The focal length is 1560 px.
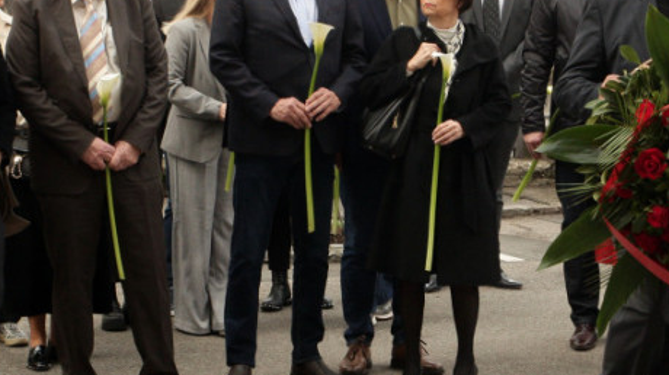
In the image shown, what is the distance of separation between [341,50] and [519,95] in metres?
1.18

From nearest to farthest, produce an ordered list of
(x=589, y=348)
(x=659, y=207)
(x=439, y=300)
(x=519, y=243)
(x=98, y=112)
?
(x=659, y=207), (x=98, y=112), (x=589, y=348), (x=439, y=300), (x=519, y=243)

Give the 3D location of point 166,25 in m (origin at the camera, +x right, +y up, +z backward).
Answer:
(-0.97, 0.94, -9.00)

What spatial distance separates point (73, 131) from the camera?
21.4 ft

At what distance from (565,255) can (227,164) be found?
3.22 m

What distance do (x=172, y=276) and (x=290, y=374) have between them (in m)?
1.39

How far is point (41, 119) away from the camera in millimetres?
6541

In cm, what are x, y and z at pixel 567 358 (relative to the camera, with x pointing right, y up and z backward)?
(118, -87, -792)

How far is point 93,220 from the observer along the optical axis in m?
6.68

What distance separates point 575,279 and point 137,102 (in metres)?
2.75

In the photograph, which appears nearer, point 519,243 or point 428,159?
point 428,159

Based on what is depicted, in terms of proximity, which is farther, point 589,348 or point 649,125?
point 589,348

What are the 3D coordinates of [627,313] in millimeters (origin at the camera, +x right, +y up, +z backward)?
(1074, -461, -5709)

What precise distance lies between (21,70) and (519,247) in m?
5.43

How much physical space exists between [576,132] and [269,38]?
6.72ft

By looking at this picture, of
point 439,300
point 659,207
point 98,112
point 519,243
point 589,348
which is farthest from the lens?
point 519,243

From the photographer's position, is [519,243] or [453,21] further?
[519,243]

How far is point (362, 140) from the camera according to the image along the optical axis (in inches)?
282

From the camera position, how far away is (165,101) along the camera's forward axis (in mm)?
6865

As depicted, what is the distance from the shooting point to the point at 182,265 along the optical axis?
8.45m

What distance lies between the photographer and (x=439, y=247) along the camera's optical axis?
7044mm

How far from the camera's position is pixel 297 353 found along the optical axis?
24.0 ft

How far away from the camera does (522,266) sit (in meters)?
10.5
